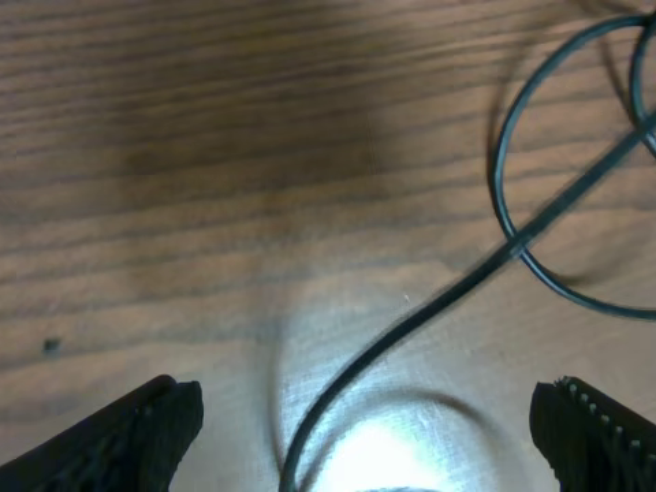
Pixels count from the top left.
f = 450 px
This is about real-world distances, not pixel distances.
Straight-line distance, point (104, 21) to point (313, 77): 7.4 cm.
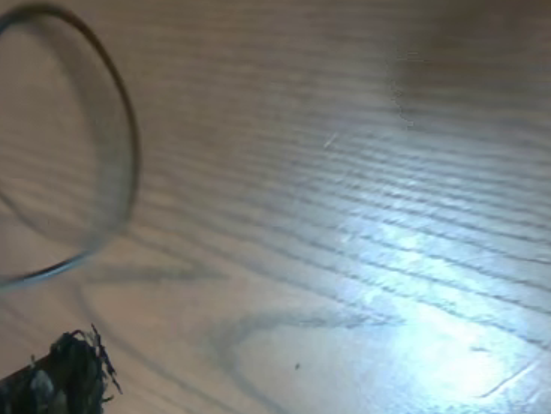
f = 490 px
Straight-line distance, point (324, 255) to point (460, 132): 7.1 cm.
